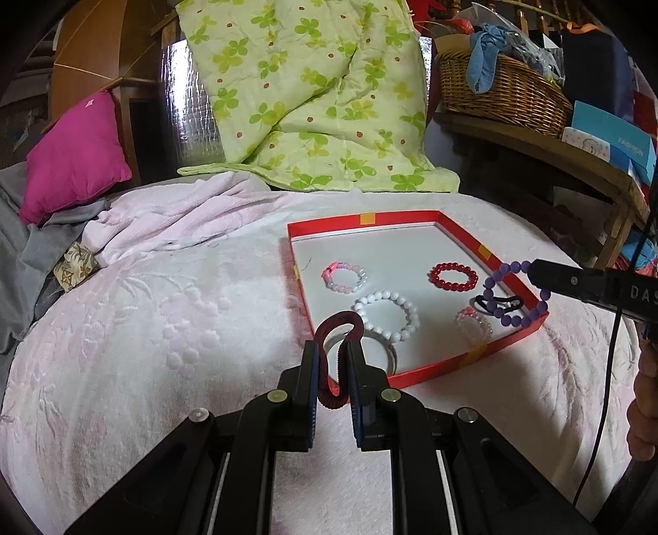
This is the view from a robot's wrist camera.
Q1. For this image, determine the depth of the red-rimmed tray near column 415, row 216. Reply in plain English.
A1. The camera is 15.8 in from the red-rimmed tray near column 415, row 216.

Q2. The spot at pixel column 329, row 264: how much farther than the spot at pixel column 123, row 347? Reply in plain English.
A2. Something like 4.4 in.

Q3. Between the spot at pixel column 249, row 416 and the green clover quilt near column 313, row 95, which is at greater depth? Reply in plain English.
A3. It would be the green clover quilt near column 313, row 95.

